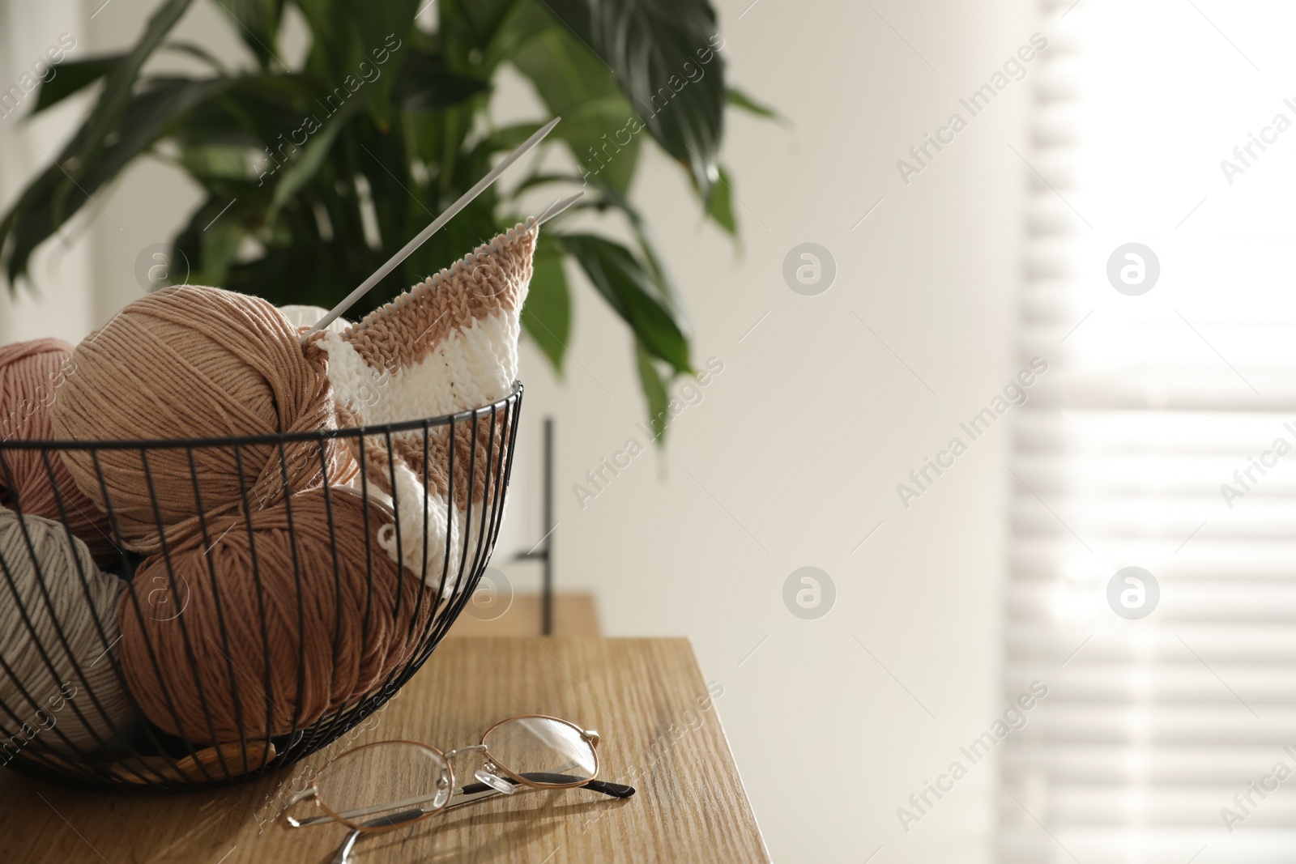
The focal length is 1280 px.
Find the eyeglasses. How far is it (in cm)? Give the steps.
Location: (431, 776)
Opposite edges: (285, 807), (596, 751)
Size in pixels = √((596 − 285)² + (807 − 751)²) = 316 px
Physical size ≈ 13.2 cm
Distance = focal length × physical size ÷ size in pixels = 1280 × 13.2 ÷ 316 = 53.5 cm
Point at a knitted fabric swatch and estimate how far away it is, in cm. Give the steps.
Location: (434, 382)
Opposite edges: (406, 563), (466, 255)
Size in pixels = √((466 − 406)² + (563 − 255)²) = 314 px
Physical size ≈ 12.2 cm
Distance = focal length × physical size ÷ size in pixels = 1280 × 12.2 ÷ 314 = 49.7 cm
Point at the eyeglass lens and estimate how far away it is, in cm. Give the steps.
Location: (385, 781)
Opposite edges: (315, 788), (449, 776)
Size in pixels = √((449 − 315)² + (788 − 776)²) = 135 px
Physical size ≈ 5.6 cm
Distance = focal length × physical size ÷ size in pixels = 1280 × 5.6 ÷ 135 = 53.1 cm
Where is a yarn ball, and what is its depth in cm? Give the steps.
Location: (270, 622)
Opposite edges: (130, 684), (394, 565)
Size in pixels = √((394 − 130)² + (684 − 565)²) = 290 px
Physical size ≈ 10.5 cm
Distance = focal length × physical size ÷ size in pixels = 1280 × 10.5 ÷ 290 = 46.3 cm
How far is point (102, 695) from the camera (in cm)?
47.0
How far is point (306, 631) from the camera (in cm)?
46.6
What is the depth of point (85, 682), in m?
0.457
